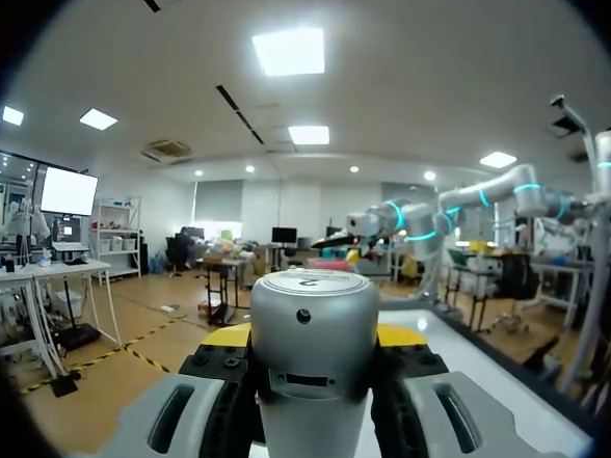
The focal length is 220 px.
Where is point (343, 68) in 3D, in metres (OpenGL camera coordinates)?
(0.348, 1.590, -1.722)

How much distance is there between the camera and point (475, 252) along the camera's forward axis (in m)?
3.73

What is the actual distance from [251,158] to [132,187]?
2.83 m

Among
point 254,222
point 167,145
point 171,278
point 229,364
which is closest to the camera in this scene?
point 229,364

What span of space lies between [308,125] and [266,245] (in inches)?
105.69

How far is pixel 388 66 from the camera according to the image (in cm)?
160.3

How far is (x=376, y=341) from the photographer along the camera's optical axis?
82mm

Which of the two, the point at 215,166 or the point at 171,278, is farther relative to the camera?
the point at 215,166

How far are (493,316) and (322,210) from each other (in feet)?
12.87

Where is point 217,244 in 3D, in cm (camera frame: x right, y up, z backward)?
(-96.3, -16.8, -227.9)

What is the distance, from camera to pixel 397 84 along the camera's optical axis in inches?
72.75

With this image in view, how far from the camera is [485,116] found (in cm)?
189.1

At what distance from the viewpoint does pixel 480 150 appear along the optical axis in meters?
2.83

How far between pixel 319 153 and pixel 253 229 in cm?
225.4

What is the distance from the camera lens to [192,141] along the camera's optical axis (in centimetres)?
334.9

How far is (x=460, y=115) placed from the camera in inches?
82.16

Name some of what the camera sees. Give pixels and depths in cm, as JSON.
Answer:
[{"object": "probe", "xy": [313, 349], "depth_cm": 6.7}]

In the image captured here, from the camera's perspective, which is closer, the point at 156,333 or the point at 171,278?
the point at 156,333
